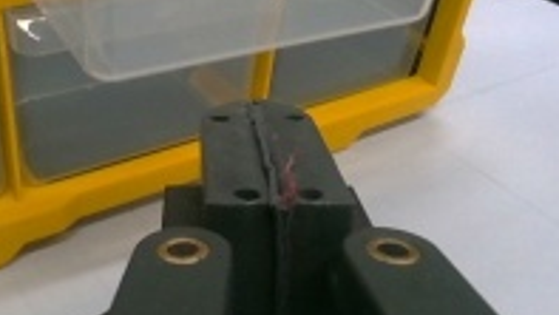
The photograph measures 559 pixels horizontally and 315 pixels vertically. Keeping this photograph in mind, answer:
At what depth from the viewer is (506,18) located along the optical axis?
0.541 metres

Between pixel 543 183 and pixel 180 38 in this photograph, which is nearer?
pixel 180 38

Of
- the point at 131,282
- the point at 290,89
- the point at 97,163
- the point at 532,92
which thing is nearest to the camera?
the point at 131,282

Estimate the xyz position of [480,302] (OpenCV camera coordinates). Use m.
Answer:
(0.021, 0.015, 0.069)

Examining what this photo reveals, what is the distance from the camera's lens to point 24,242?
9.55 inches

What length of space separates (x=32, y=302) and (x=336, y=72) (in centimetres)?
19.0

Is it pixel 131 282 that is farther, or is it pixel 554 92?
pixel 554 92

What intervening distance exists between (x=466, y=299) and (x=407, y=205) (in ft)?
0.835

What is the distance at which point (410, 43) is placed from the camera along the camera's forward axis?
36.0cm

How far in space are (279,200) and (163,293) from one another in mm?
26

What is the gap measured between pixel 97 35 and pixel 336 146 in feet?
0.693

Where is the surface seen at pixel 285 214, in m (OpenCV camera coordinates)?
(0.000, 0.008, 0.086)

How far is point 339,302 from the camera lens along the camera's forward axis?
0.258 feet

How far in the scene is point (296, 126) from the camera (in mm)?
119

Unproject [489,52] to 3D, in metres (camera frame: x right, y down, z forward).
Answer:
(0.154, -0.079, 0.481)

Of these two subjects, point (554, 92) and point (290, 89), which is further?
point (554, 92)

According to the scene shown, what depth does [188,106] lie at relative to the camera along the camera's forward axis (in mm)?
278

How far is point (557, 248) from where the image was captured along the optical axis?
0.313 m

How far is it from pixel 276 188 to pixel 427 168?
0.885 feet

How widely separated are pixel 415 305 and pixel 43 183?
0.695ft

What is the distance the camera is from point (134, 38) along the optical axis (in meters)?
0.153

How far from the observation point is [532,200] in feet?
1.121

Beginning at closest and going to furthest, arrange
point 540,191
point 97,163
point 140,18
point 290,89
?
point 140,18
point 97,163
point 290,89
point 540,191
